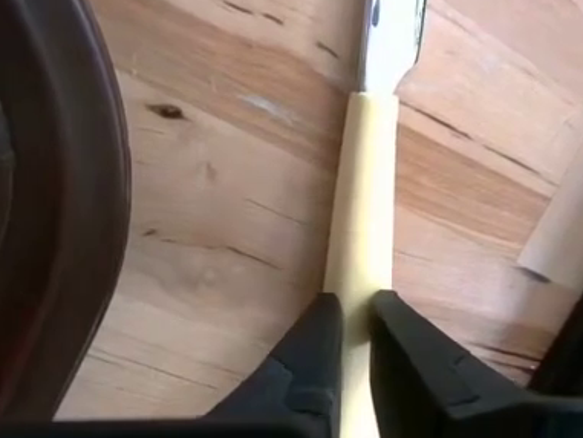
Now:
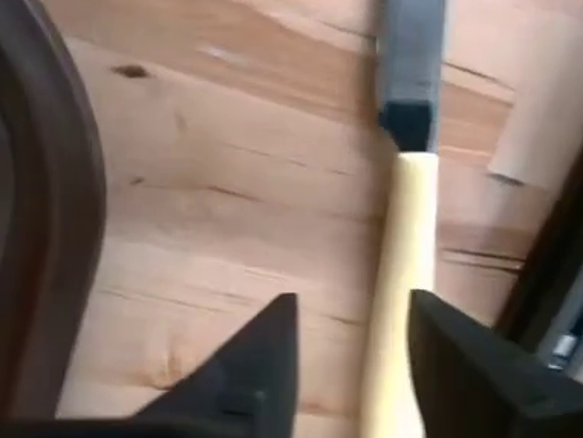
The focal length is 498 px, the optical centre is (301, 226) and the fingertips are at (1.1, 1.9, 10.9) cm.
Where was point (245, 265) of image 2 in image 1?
[249, 337]
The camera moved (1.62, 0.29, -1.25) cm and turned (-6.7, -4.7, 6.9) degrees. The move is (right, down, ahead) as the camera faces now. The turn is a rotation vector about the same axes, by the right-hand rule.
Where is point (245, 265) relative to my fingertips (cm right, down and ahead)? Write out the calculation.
Same point in image 1: (249, 337)
Lens distortion: small
Without the rotation = (249, 337) rotated by (6.7, 4.7, -6.9) degrees = (301, 280)
Shift in x = 301 - 245 = 56 px
Pixels from centre = 301 - 301 = 0 px
Depth = (focal length * move right - pixels from centre * move ahead) / shift = (498 * 1.62 - 0 * (-1.25)) / 56 = (806.76 - 0) / 56 = 806.76 / 56 = 14.4 cm
Right of the camera = (x - centre x) * depth / focal length = (245 - 301) * 14.4 / 498 = -1.6 cm
Down from the camera = (y - centre y) * depth / focal length = (265 - 226) * 14.4 / 498 = 1.1 cm
Offset = (right, down, depth) - fingertips = (-1.6, 1.1, 14.4) - (1.1, 1.9, 10.9) = (-2.7, -0.8, 3.5) cm
Is that point where the fingertips would close? no
